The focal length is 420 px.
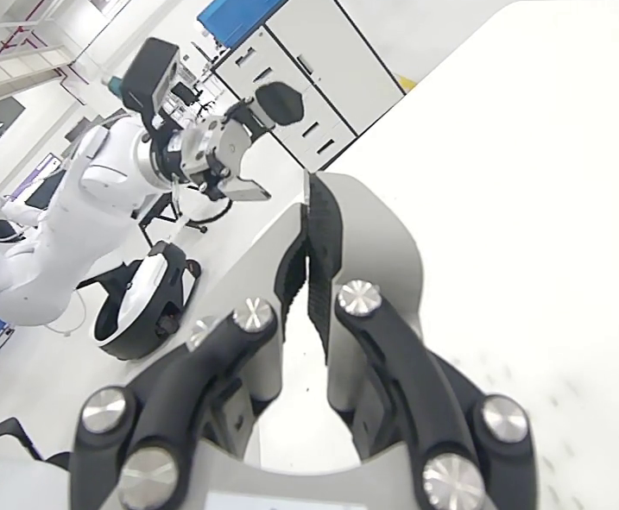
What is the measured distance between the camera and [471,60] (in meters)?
0.57

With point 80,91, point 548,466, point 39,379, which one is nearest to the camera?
point 548,466

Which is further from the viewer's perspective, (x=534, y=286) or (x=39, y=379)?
(x=39, y=379)

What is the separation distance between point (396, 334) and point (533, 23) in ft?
2.01

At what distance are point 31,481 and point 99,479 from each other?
1.569 feet

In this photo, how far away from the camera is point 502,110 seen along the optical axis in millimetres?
461

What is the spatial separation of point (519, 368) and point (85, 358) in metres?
3.41

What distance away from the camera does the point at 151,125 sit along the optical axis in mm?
400

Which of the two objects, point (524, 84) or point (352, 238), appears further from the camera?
point (524, 84)

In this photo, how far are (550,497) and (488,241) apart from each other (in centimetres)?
19.8

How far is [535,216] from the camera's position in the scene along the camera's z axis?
34.7 centimetres

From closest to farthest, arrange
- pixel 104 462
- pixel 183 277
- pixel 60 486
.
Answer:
1. pixel 104 462
2. pixel 60 486
3. pixel 183 277

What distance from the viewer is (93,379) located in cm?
276.0

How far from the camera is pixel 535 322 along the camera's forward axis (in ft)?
0.97

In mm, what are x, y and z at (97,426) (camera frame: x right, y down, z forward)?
(-36, 29, 71)

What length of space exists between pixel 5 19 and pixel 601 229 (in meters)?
7.52

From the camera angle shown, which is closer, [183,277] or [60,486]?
[60,486]

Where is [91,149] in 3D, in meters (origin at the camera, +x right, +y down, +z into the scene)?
(-0.262, -0.129, 0.474)

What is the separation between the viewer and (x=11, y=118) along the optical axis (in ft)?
17.80

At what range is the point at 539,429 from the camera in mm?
257

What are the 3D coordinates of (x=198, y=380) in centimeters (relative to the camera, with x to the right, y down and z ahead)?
(-1.8, 2.1, 7.3)

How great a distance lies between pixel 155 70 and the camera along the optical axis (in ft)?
1.10

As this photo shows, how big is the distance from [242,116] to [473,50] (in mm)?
399
